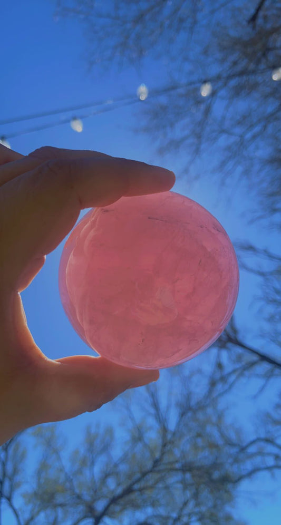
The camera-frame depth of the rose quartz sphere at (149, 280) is 17 cm.
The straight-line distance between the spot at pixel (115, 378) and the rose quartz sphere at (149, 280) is 6 cm.
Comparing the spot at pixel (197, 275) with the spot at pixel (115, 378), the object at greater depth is the spot at pixel (115, 378).
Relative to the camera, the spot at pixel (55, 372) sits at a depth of 20 cm.
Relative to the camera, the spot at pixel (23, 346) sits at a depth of 19 cm.
